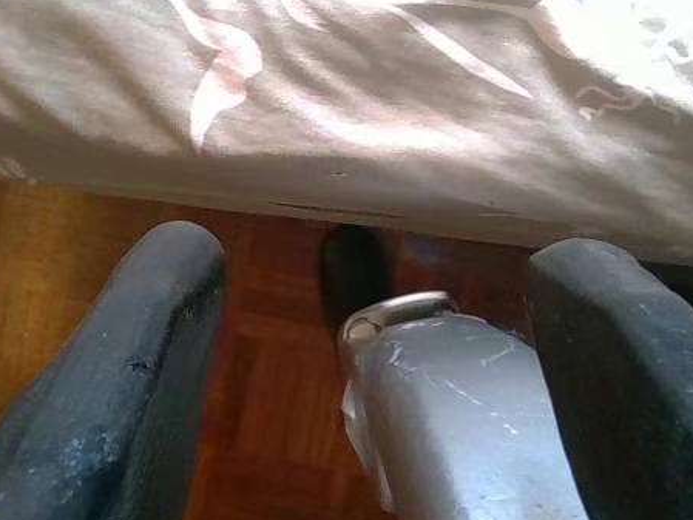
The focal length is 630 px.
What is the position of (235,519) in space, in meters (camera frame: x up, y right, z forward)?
(-0.293, -0.126, 0.710)

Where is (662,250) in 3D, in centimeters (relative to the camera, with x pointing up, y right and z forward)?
(0.4, 14.2, 28.0)

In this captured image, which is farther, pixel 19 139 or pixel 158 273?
pixel 19 139

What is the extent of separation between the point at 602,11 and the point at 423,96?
0.07 meters

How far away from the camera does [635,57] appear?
224 mm

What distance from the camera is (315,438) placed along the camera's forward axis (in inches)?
27.31

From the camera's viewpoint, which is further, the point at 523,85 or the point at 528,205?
the point at 528,205

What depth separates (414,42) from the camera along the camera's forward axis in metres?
0.23

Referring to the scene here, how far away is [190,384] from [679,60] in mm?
220

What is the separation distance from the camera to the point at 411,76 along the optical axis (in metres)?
0.23

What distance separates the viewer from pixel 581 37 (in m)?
0.22

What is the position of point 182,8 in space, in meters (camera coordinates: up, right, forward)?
(0.095, -0.062, 0.229)

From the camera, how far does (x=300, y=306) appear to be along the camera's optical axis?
67.7cm

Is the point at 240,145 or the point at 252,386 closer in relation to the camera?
the point at 240,145

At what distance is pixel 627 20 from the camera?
0.22 metres

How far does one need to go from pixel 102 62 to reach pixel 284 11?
75mm

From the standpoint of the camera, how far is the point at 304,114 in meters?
0.24

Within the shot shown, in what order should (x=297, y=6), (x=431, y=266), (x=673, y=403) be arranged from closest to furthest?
(x=673, y=403) → (x=297, y=6) → (x=431, y=266)

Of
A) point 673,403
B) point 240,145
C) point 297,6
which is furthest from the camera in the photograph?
point 240,145

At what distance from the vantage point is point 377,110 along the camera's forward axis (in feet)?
0.78

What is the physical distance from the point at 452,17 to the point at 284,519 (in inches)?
24.62

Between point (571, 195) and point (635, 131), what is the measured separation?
34 millimetres
